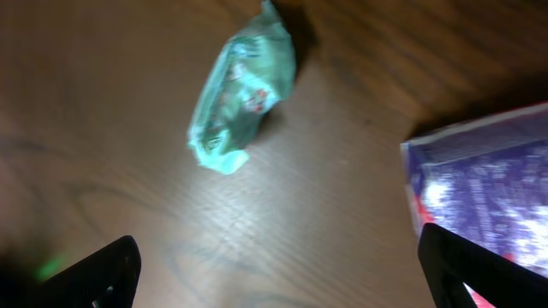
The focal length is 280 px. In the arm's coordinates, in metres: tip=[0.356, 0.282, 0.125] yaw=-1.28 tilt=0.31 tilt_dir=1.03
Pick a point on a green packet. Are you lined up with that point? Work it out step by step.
Green packet: at (252, 75)
Spot straight below the gripper: (307, 164)
Offset right in the image ≈ -0.029 m
Offset up in the image ≈ 0.065 m
Image right, in the arm's axes = (cos(yaw), sin(yaw)) = (cos(-1.28), sin(-1.28)) = (0.287, -0.958)
Image up, in the arm's axes = (-sin(yaw), cos(yaw)) = (0.958, 0.287)
Move = offset right × image right + offset up × image up = -0.029 × (0.287, -0.958) + 0.065 × (0.958, 0.287) = (0.054, 0.046) m
Goal = tip + move = (0.356, 0.282) + (0.054, 0.046) = (0.410, 0.328) m
Length of the move = √(0.054² + 0.046²) = 0.071 m
Lined up (within 0.02 m)? 0.071 ≥ 0.02, so no
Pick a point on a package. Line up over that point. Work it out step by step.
Package: at (476, 163)
Spot straight below the gripper: (307, 164)
Offset right in the image ≈ 0.095 m
Offset up in the image ≈ 0.018 m
Image right, in the arm's axes = (cos(yaw), sin(yaw)) = (cos(-1.28), sin(-1.28)) = (0.287, -0.958)
Image up, in the arm's axes = (-sin(yaw), cos(yaw)) = (0.958, 0.287)
Move = offset right × image right + offset up × image up = 0.095 × (0.287, -0.958) + 0.018 × (0.958, 0.287) = (0.045, -0.086) m
Goal = tip + move = (0.356, 0.282) + (0.045, -0.086) = (0.401, 0.196) m
Length of the move = √(0.045² + (-0.086)²) = 0.097 m
Already lined up (within 0.02 m)? 0.097 ≥ 0.02, so no
